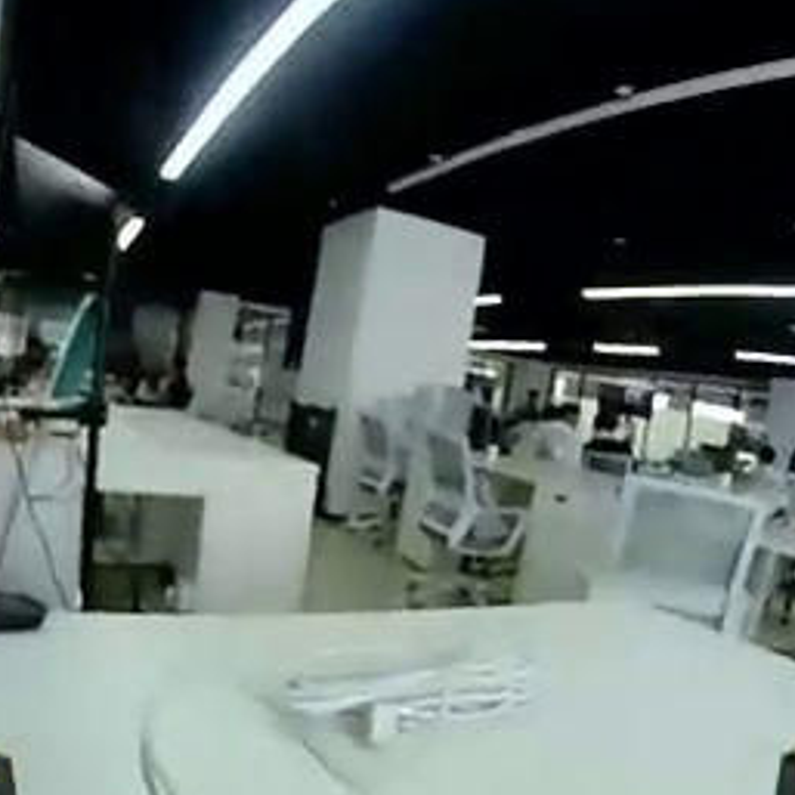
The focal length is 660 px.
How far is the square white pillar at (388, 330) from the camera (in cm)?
464.9
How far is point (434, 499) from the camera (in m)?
3.24
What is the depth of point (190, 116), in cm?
345.3
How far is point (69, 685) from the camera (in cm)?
46.2
